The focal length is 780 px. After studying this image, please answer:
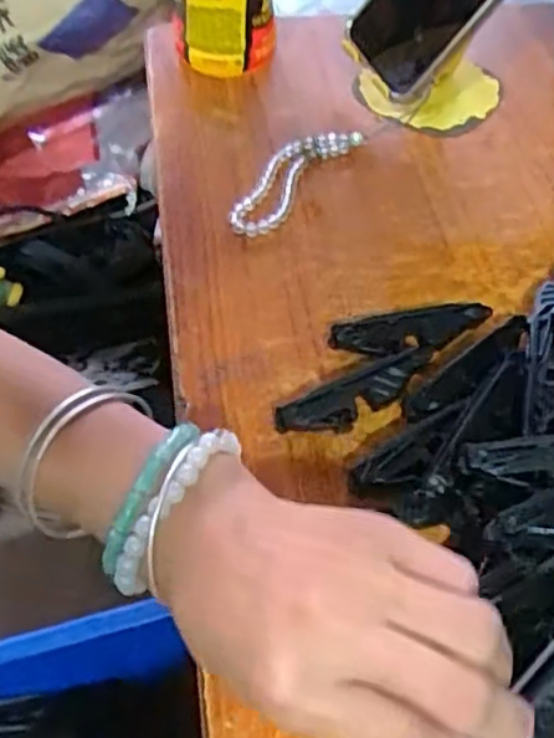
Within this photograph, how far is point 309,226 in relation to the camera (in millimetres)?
436

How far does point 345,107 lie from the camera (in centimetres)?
49.1

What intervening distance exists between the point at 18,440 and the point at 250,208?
0.19 m

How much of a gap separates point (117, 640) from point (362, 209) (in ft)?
1.25

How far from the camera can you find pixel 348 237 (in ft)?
1.42

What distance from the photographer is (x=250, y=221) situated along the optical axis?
1.402ft

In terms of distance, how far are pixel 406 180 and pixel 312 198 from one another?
6.1 cm

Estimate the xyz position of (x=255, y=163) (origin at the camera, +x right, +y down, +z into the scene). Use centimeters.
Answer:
(-1.3, -12.3, 45.6)

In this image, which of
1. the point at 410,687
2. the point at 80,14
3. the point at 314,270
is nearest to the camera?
the point at 410,687

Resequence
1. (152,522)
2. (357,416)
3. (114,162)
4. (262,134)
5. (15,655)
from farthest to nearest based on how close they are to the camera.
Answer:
1. (114,162)
2. (15,655)
3. (262,134)
4. (357,416)
5. (152,522)

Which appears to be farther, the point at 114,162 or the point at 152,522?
the point at 114,162

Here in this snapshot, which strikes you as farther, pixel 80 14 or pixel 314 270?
pixel 80 14

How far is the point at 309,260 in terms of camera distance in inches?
16.50

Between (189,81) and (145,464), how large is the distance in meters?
0.32

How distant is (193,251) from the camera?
41.8cm

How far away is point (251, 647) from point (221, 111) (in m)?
0.36

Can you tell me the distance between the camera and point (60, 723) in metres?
0.62

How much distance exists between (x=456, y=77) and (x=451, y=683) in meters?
0.40

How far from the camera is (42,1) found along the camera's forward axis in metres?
0.69

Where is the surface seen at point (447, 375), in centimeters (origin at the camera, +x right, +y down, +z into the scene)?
(8.0, 0.3, 36.5)

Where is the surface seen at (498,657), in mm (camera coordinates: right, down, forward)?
(62, 80, 229)

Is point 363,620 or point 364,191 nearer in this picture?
point 363,620

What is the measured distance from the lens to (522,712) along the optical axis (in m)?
0.23
